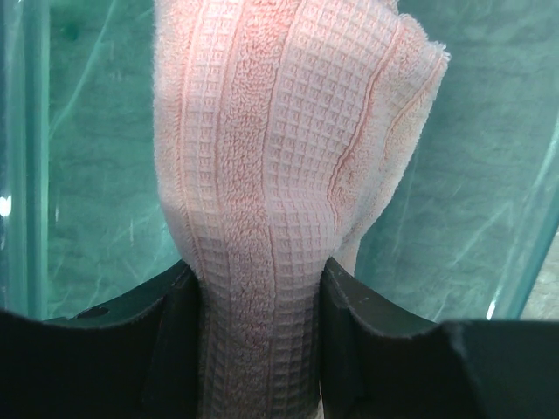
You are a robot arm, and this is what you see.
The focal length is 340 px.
* **the spot at pixel 469,128 z-depth:** 7 in.
* **the spot at pixel 543,50 distance from the spot at pixel 266,120:** 6 in.
* **the spot at pixel 178,106 distance from viewpoint:** 4 in.
* **farther target (the spot at pixel 266,120, the spot at pixel 153,239):** The spot at pixel 153,239.
* **larger camera distance the spot at pixel 272,178 or the spot at pixel 56,376:** The spot at pixel 272,178.
